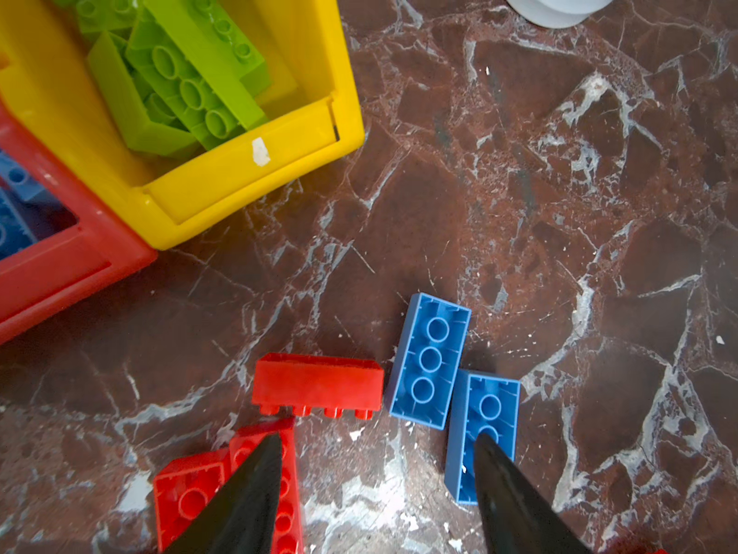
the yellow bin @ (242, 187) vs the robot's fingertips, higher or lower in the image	higher
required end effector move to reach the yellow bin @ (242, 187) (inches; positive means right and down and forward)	-3, -2, +4
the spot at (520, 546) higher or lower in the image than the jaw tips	lower
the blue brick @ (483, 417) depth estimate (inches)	7
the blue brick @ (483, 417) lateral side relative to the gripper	right
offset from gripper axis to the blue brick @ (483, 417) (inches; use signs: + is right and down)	+2, +2
